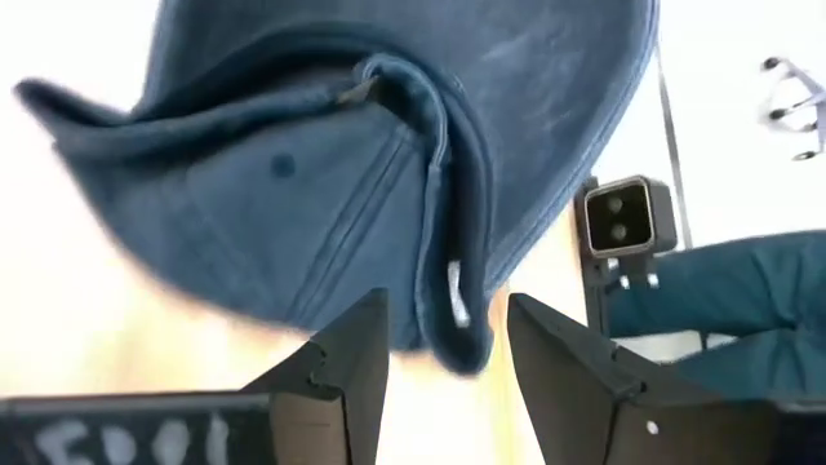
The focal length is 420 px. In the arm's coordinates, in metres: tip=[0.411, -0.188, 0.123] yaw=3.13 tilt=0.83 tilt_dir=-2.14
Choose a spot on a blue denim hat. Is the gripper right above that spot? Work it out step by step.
Blue denim hat: at (351, 150)
Spot straight below the gripper: (317, 342)
Gap right in the picture ≈ -0.003 m
Gap up in the picture ≈ 0.084 m
Picture right, in the arm's axes = (cos(yaw), sin(yaw)) = (cos(3.13), sin(3.13)) = (-1.000, 0.012)
Picture up, in the arm's axes = (-sin(yaw), cos(yaw)) = (-0.012, -1.000)
Move = gap right × picture right + gap up × picture up = -0.003 × (-1.000, 0.012) + 0.084 × (-0.012, -1.000) = (0.002, -0.084) m
Target = tip + move = (0.411, -0.188) + (0.002, -0.084) = (0.413, -0.272) m
Length of the move = √(0.002² + (-0.084)²) = 0.084 m
Lined up (within 0.02 m)? 0.084 ≥ 0.02, so no
